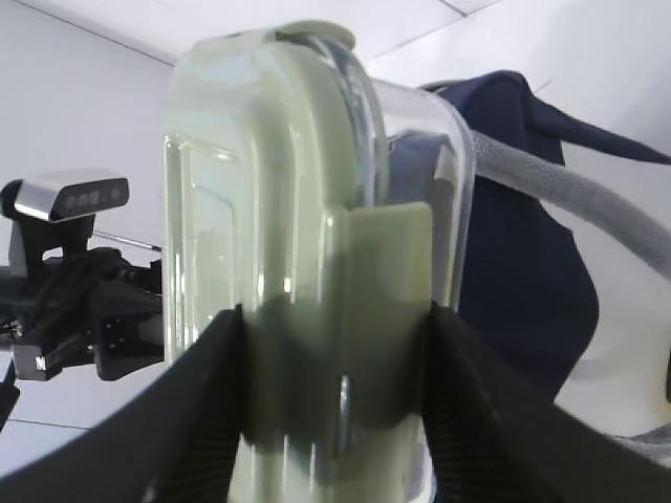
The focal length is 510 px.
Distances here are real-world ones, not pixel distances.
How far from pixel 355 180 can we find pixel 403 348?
0.034 m

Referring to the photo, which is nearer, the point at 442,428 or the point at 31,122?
the point at 442,428

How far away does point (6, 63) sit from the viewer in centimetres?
100.5

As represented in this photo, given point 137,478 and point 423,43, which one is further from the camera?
point 423,43

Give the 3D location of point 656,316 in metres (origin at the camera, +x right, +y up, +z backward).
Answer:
(0.202, -0.054, -0.328)

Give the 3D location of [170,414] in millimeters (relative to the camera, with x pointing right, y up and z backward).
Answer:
(-24, -26, -75)

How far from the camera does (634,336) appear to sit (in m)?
0.336

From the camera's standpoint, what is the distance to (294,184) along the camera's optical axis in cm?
9.8

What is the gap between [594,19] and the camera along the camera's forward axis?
17.61 inches

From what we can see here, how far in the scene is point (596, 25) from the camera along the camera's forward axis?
444 mm

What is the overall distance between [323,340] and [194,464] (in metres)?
0.030

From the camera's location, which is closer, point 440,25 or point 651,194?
point 651,194

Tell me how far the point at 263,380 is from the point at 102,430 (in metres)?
0.037

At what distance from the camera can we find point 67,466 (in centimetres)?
6.3

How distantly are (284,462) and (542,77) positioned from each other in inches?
18.52

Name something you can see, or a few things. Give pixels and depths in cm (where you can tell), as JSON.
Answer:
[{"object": "bag", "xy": [524, 253]}, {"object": "lunch box", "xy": [303, 241], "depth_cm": 9.6}]

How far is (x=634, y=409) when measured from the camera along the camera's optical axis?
1.064ft

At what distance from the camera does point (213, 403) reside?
3.35 inches
